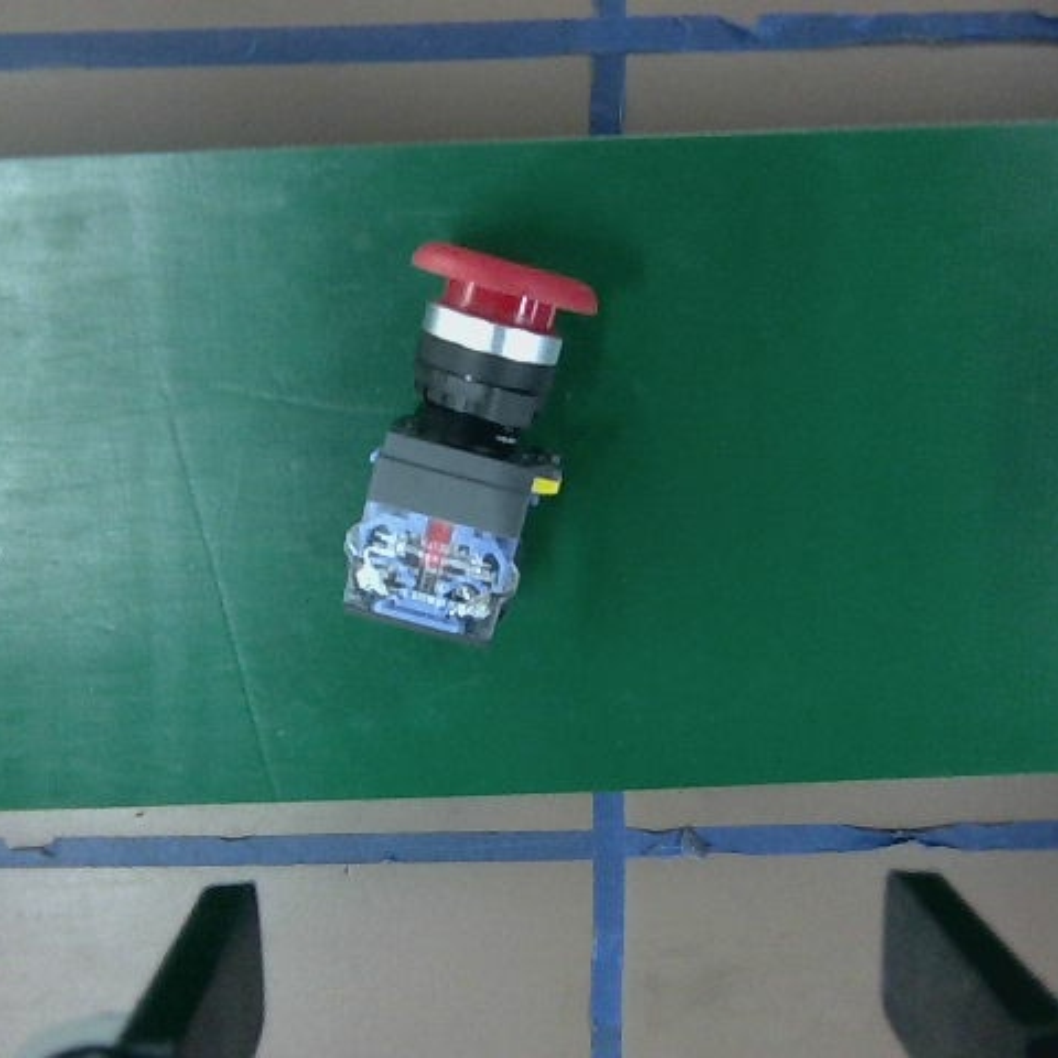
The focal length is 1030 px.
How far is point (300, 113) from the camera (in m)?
0.29
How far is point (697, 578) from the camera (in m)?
0.24
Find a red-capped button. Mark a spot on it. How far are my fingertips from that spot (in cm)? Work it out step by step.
Where the fingertips would meet: at (564, 898), depth ≈ 16.0 cm
Red-capped button: at (492, 287), depth ≈ 21.0 cm
Forward = object depth - fingertip depth = 21.0 - 16.0 = 5.0 cm
Right of the fingertips ≈ -1.1 cm
Down from the fingertips ≈ -10.7 cm
Straight-line distance = sqrt(forward^2 + right^2 + down^2) = sqrt(5.0^2 + (-1.1)^2 + (-10.7)^2) = 11.9 cm
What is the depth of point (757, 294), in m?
0.23
